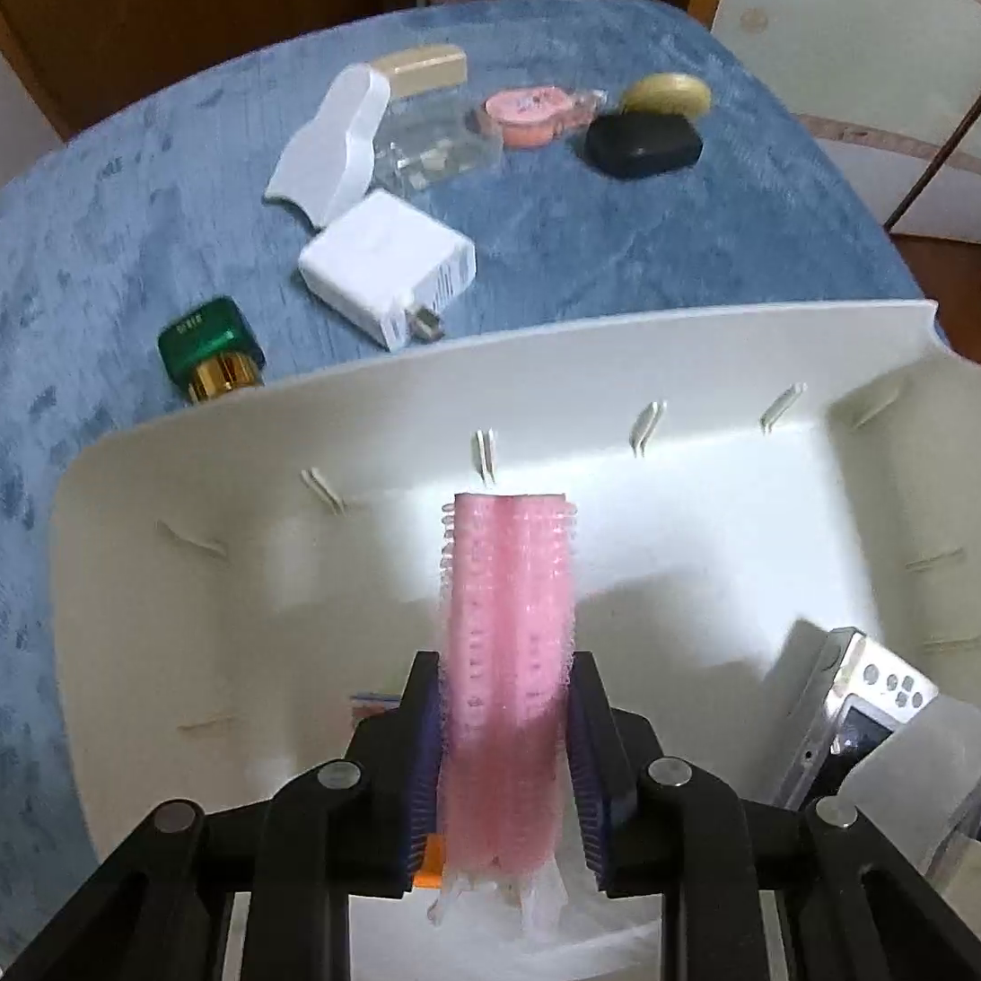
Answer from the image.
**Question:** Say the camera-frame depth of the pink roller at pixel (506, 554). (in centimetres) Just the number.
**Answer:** 10.7

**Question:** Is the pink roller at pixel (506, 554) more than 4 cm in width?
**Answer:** Nope.

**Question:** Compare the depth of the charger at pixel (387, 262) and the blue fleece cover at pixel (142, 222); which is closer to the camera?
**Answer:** charger

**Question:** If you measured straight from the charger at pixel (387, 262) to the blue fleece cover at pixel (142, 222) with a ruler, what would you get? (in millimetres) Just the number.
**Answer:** 193

